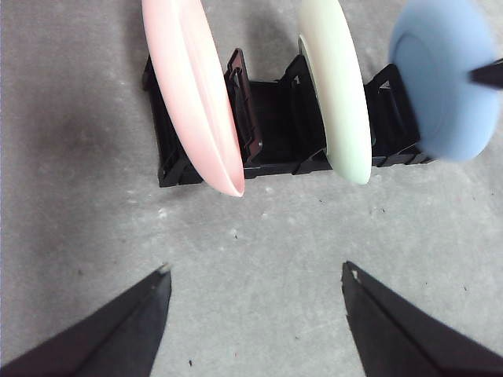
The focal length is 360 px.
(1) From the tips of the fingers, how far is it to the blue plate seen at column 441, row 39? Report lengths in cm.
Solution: Straight-line range from the fingertips to the blue plate seen at column 441, row 39: 35.0cm.
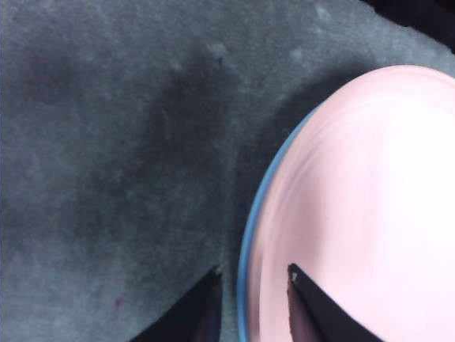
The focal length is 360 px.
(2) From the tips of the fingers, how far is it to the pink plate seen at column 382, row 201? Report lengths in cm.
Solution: Straight-line range from the fingertips to the pink plate seen at column 382, row 201: 10.0cm.
